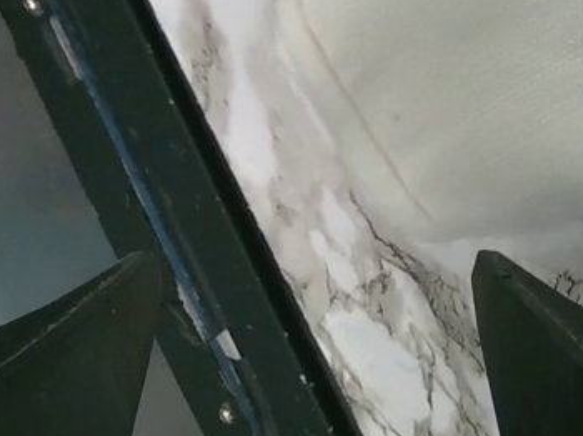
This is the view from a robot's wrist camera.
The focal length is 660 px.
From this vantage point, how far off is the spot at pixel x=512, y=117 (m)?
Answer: 0.154
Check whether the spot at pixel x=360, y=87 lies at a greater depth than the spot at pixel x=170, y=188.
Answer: No
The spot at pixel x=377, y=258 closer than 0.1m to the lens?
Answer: No
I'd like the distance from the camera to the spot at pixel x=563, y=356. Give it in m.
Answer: 0.089
